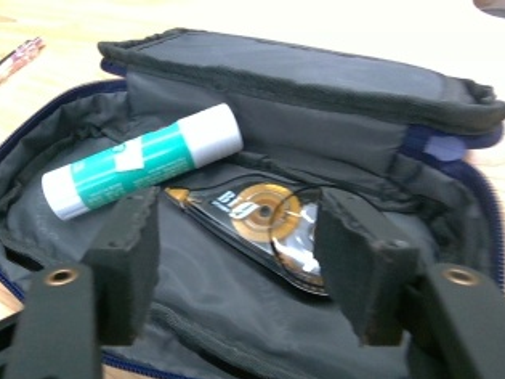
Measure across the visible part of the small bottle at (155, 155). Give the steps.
True span ≈ 9.5 cm
Endpoints: (46, 200), (235, 124)
Span in the image = √((235 − 46)² + (200 − 124)²) = 204 px
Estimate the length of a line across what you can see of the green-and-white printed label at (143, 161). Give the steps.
True span ≈ 5.5 cm
Endpoints: (75, 189), (184, 145)
Span in the image = √((184 − 75)² + (189 − 145)²) = 118 px
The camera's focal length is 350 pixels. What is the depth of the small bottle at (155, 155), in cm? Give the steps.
Depth = focal length × true span / span in the image = 350 × 9.5 / 204 = 16.3 cm
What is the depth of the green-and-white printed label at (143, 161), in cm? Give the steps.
Depth = focal length × true span / span in the image = 350 × 5.5 / 118 = 16.3 cm
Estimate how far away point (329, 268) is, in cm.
9.2
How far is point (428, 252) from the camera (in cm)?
14.5
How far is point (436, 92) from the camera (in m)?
0.16
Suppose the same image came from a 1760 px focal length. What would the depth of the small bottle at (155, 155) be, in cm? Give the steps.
Depth = focal length × true span / span in the image = 1760 × 9.5 / 204 = 82.0 cm
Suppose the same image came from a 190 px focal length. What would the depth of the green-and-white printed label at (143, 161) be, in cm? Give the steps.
Depth = focal length × true span / span in the image = 190 × 5.5 / 118 = 8.9 cm
